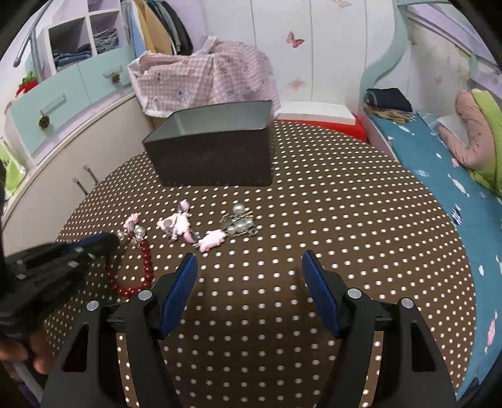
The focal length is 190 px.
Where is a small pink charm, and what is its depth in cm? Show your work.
Location: (215, 238)
Edges: (199, 245), (224, 233)
Span in the image = sqrt((224 - 199)^2 + (245 - 233)^2) = 28 px
Real span ≈ 2.5 cm
Distance from the camera = focal length * real span / span in the image = 190 * 2.5 / 28 = 17.0 cm
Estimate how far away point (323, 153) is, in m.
0.242
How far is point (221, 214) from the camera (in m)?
0.191
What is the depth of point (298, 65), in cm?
107.3
